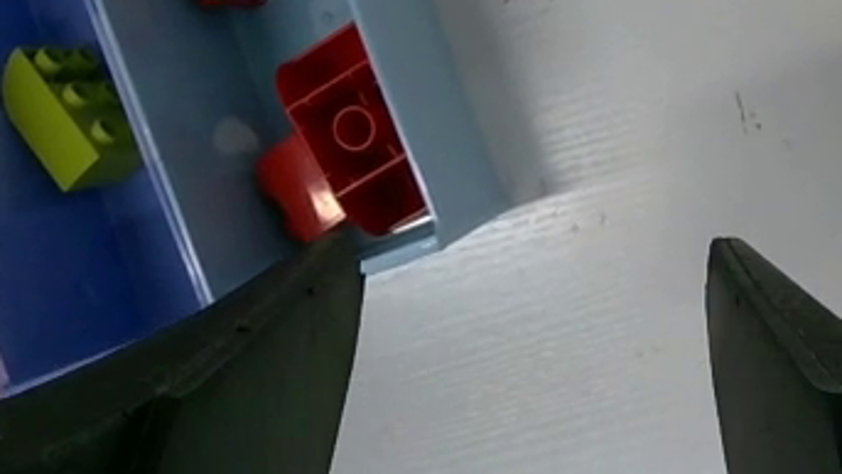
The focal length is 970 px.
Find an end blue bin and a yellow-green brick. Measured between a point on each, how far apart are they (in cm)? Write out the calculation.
End blue bin: pixel (192, 67), depth ≈ 30.2 cm
Yellow-green brick: pixel (62, 104), depth ≈ 31.7 cm
Difference in the image plane ≈ 5.0 cm
Depth difference = 31.7 − 30.2 = 1.5 cm
Distance = √(difference in the image plane² + depth difference²) = √(5.0² + 1.5²) = 5.2 cm
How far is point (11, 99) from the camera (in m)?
0.32
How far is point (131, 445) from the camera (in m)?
0.07
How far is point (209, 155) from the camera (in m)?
0.29
